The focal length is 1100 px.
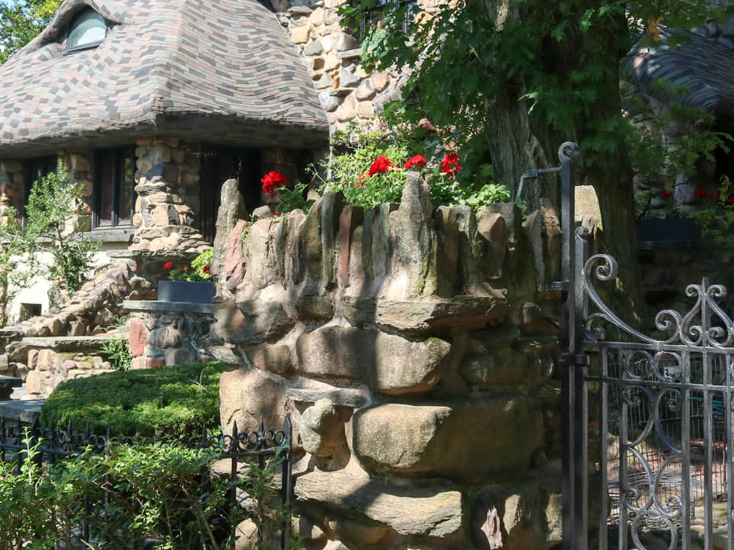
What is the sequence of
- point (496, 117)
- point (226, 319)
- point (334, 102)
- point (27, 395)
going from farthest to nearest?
1. point (334, 102)
2. point (27, 395)
3. point (496, 117)
4. point (226, 319)

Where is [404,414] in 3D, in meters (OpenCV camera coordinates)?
(0.13, 0.51, 4.12)

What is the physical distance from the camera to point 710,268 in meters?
10.2

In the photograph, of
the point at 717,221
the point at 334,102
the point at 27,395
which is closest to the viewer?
the point at 717,221

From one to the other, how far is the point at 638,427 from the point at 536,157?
1.97 meters

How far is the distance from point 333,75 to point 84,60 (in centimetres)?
377

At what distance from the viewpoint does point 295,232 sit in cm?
461

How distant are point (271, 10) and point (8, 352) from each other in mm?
6859

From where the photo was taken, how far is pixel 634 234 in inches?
293

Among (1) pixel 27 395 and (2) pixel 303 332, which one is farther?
(1) pixel 27 395

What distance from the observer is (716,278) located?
1025 cm

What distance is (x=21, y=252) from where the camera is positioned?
50.1ft

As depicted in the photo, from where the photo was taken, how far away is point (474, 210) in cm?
432

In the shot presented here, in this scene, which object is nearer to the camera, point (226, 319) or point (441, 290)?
point (441, 290)

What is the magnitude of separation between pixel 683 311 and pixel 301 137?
6.33 metres

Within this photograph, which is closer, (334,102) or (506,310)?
(506,310)

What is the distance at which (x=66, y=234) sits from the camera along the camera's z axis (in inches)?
614

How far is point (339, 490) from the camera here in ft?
14.4

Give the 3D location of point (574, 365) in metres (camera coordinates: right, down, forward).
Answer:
(0.79, 0.34, 4.41)

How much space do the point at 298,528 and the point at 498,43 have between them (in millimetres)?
3365

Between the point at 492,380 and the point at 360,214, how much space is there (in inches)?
31.8

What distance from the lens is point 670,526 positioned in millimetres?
4605

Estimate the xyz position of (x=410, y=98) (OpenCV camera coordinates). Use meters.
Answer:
(0.31, -1.27, 7.90)
